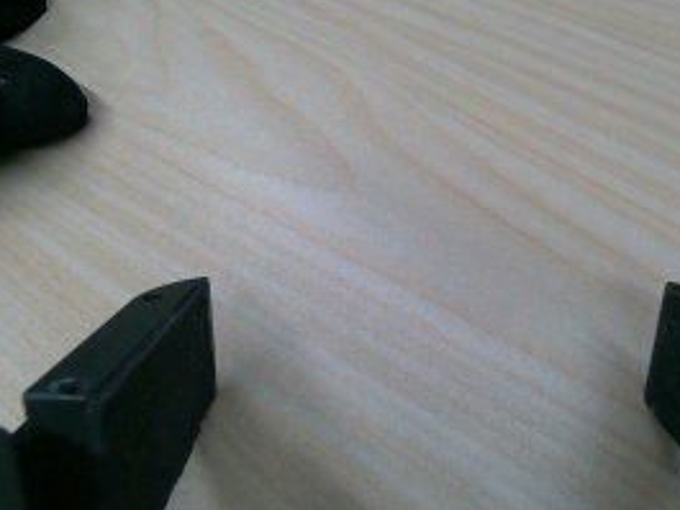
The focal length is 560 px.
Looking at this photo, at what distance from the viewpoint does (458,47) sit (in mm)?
148

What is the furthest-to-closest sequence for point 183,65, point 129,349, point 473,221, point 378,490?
1. point 183,65
2. point 473,221
3. point 378,490
4. point 129,349

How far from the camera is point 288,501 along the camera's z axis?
94 mm

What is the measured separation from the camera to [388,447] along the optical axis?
9.7cm

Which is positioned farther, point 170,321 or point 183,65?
point 183,65

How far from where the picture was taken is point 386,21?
15.4 centimetres

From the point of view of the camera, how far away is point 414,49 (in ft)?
0.485

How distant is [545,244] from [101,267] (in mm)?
93

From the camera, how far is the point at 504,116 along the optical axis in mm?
135

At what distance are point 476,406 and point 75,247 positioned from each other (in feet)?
0.292

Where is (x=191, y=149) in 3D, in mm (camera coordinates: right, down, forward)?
(-35, -25, 134)

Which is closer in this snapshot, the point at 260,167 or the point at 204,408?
the point at 204,408

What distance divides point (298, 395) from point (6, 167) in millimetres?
90

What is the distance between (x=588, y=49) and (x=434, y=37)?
0.134 ft

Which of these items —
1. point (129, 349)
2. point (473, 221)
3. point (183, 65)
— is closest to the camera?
point (129, 349)

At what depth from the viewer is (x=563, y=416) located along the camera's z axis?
9.8cm

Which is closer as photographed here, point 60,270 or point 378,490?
point 378,490

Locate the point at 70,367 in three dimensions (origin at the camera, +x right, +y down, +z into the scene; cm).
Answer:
(-3.0, 1.3, 6.3)

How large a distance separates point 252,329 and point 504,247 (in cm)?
5.4

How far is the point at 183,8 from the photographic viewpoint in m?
0.160

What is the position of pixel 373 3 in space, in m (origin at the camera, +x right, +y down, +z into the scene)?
(0.010, -0.071, 0.158)

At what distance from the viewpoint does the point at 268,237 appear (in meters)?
0.121

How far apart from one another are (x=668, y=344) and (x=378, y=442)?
0.164 feet
